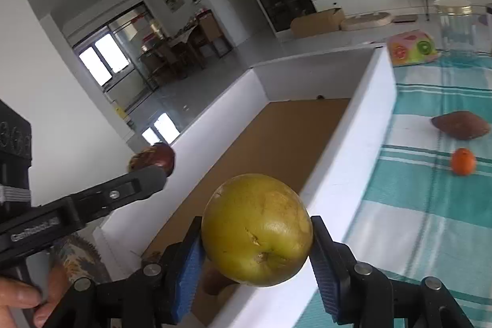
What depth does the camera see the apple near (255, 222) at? approx. 86 millimetres
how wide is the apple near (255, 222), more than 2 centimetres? yes
